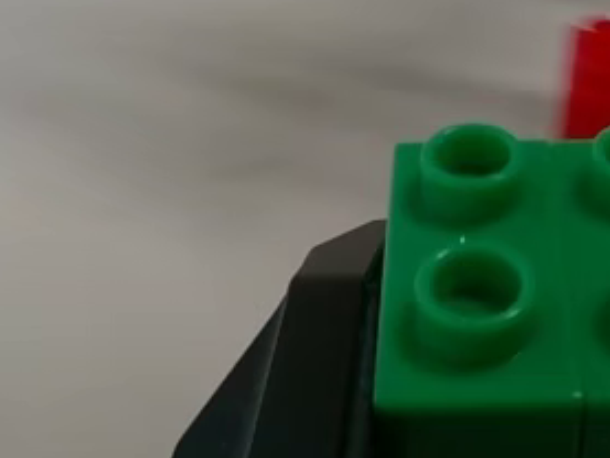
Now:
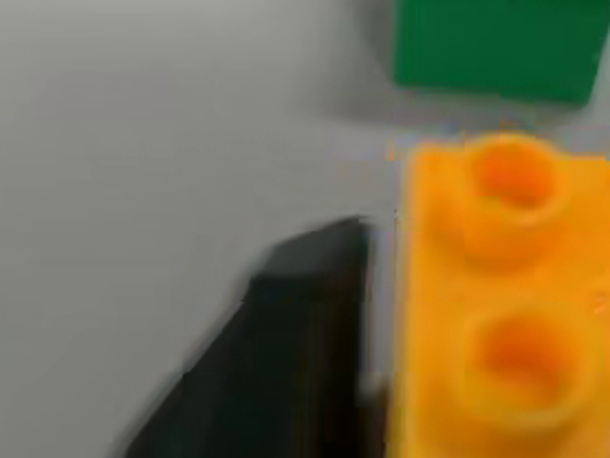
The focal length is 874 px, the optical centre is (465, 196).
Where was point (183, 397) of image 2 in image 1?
on the gripper
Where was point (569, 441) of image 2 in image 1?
moved
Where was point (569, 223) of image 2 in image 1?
moved
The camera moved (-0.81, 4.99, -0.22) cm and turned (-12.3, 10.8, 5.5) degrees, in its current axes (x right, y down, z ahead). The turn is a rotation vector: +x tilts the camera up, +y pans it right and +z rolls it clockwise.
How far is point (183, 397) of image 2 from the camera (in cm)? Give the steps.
Same point in image 1: it moves with the camera, so can't triangulate
Depth: about 6.9 cm
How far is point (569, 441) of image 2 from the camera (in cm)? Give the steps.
Same point in image 1: it moved, so can't triangulate
Depth: about 6.4 cm
